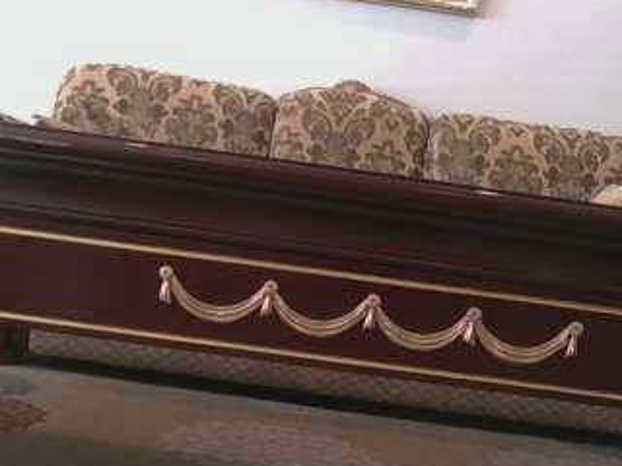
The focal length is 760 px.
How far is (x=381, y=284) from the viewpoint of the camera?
31.19 inches

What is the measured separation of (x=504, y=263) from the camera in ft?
2.60

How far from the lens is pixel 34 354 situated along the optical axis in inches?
77.17

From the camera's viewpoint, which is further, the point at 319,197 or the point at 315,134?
the point at 315,134

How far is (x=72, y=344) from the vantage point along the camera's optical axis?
1.91 m

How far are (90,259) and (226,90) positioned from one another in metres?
1.90

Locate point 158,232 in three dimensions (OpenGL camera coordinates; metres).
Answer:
(-0.158, 0.000, -0.782)

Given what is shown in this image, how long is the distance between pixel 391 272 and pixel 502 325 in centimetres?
12.9

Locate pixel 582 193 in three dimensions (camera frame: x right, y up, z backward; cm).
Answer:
(86.7, 12.1, -252.2)

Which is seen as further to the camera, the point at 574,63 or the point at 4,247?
the point at 574,63

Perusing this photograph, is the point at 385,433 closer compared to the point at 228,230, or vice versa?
the point at 228,230

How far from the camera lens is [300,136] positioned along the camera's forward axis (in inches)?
101.76

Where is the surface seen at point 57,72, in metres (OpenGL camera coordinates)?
(-0.941, 0.587, -2.846)

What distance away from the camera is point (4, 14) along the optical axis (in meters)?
2.84

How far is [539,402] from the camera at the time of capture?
76.09 inches

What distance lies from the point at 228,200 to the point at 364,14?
2.26 m

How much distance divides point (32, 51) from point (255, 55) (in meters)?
0.82

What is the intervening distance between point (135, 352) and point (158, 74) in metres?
1.08

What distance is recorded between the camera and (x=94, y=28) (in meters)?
2.85

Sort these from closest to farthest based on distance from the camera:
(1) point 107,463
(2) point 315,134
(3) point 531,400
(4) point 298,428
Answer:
(1) point 107,463
(4) point 298,428
(3) point 531,400
(2) point 315,134

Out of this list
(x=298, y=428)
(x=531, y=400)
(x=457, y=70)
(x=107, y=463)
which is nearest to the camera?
(x=107, y=463)

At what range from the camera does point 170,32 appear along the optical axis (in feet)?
9.39

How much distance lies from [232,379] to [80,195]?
125.3 centimetres
